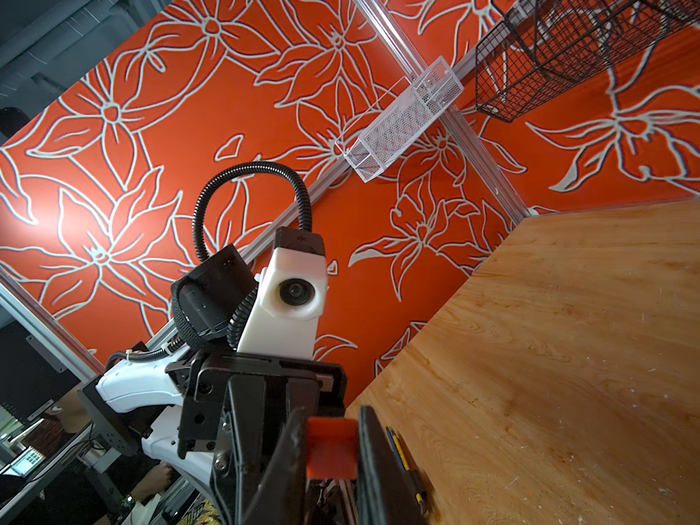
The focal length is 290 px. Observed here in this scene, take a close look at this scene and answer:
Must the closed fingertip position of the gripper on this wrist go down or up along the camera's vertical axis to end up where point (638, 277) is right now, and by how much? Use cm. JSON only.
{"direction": "up", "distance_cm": 2.9}

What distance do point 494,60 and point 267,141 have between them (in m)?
0.509

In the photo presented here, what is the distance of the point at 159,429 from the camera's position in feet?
1.351

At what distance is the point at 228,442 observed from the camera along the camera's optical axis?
166mm

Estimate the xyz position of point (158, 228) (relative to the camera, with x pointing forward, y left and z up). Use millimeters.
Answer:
(655, 446, 74)

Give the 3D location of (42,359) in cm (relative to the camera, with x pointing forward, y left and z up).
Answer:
(68.4, 75.9, -22.4)

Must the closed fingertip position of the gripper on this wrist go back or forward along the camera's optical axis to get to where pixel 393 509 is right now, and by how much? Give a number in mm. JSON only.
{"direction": "back", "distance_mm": 35}

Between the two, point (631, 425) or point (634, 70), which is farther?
point (634, 70)

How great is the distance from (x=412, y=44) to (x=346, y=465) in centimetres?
86.1

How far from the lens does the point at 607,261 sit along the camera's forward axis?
51.4 centimetres

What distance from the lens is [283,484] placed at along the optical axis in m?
0.066

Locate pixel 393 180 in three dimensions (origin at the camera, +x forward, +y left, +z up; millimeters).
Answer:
(779, -112, 204)

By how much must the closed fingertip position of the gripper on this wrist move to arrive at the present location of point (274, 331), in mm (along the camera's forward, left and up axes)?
(96, 46, 7)

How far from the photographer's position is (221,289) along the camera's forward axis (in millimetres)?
239

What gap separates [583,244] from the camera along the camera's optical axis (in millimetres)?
584

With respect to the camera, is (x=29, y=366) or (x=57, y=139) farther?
(x=29, y=366)

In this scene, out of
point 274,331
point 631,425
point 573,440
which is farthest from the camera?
point 573,440

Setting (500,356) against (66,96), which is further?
(66,96)

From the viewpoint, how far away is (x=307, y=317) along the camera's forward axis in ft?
0.556

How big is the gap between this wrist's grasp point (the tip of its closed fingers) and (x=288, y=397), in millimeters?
82

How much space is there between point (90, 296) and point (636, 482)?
92.8 cm

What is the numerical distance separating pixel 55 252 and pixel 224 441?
739mm

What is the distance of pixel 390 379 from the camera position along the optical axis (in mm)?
689

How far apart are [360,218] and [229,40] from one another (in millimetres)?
496

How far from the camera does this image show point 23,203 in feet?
1.948

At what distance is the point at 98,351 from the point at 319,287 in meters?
0.760

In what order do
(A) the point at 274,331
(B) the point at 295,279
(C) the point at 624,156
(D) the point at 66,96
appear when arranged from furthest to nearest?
(D) the point at 66,96 > (C) the point at 624,156 > (A) the point at 274,331 > (B) the point at 295,279
